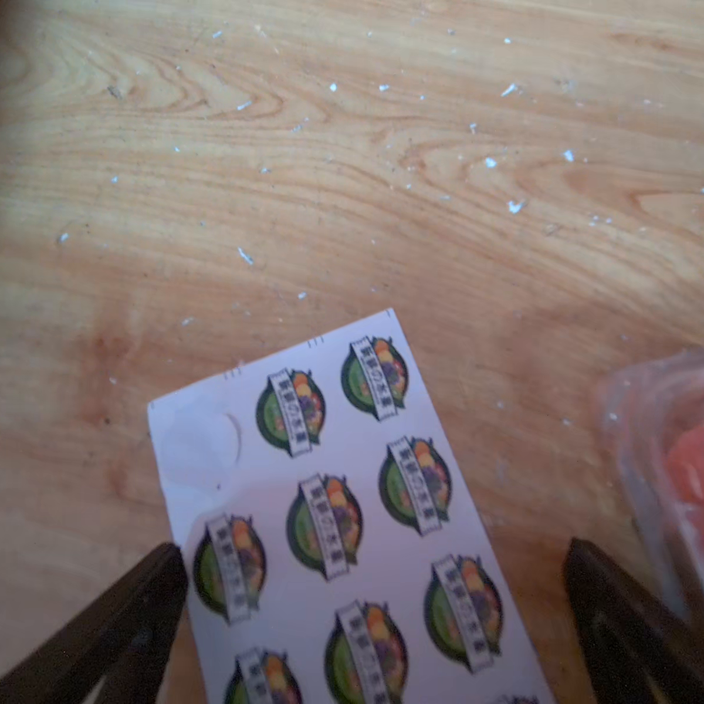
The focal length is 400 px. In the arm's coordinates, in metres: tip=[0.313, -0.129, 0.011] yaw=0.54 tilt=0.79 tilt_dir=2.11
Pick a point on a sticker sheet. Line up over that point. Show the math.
Sticker sheet: pixel (348, 595)
Going straight down, the gripper lands at: (369, 562)
Gap right in the picture ~ -0.005 m
Gap up in the picture ~ -0.006 m
Picture right, in the arm's axes = (cos(yaw), sin(yaw)) = (cos(0.54), sin(0.54)) = (0.858, 0.514)
Picture up, in the arm's axes = (-sin(yaw), cos(yaw)) = (-0.514, 0.858)
Move = gap right * picture right + gap up * picture up = -0.005 * (0.858, 0.514) + (-0.006) * (-0.514, 0.858) = (-0.001, -0.008) m
Target = tip + move = (0.313, -0.129) + (-0.001, -0.008) = (0.312, -0.137) m
Distance to move = sqrt((-0.001)**2 + (-0.008)**2) = 0.008 m
Lined up to begin with (within 0.02 m)? 0.008 < 0.02, so yes
